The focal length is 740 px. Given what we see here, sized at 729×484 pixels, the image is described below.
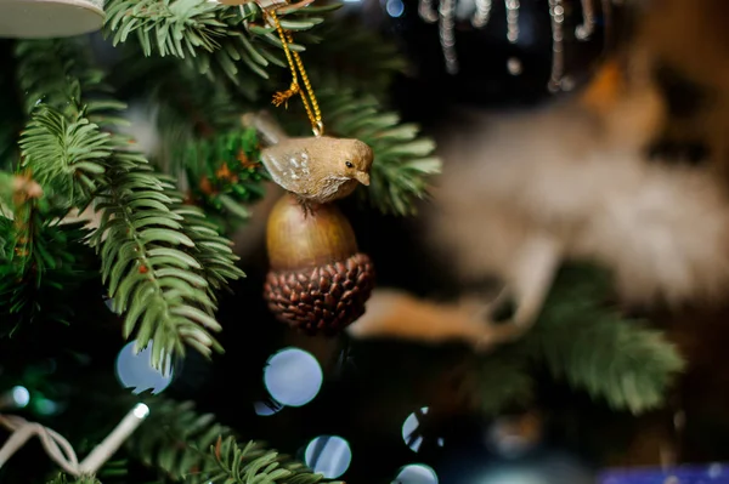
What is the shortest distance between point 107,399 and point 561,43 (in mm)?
346

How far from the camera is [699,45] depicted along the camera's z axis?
687 mm

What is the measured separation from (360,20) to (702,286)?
393 mm

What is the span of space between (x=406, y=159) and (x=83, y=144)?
0.16 meters

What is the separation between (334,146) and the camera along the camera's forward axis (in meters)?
0.31

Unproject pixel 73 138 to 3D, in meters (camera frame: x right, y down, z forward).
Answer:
(-0.11, -0.04, 0.28)

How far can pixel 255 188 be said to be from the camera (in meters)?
0.38

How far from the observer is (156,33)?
0.31 metres

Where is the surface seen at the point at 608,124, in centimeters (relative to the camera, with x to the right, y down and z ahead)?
(22, -10, 66)

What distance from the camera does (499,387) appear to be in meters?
0.54

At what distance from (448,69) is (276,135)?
18cm

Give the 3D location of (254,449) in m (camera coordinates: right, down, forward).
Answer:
(-0.05, 0.10, 0.36)

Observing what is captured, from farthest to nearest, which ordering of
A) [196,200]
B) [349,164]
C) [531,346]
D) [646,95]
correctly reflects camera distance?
[646,95] > [531,346] > [196,200] > [349,164]

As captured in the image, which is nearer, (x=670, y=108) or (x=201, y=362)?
(x=201, y=362)

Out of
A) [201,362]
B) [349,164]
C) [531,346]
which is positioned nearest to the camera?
[349,164]

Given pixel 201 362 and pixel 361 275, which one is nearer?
pixel 361 275

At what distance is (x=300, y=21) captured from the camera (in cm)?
32

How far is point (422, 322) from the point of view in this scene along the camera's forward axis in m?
0.57

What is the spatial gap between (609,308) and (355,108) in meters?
0.32

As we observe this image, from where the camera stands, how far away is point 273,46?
34 centimetres

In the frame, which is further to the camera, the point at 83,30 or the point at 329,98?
the point at 329,98

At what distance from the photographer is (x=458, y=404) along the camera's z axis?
573mm

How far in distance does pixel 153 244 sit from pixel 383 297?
305mm
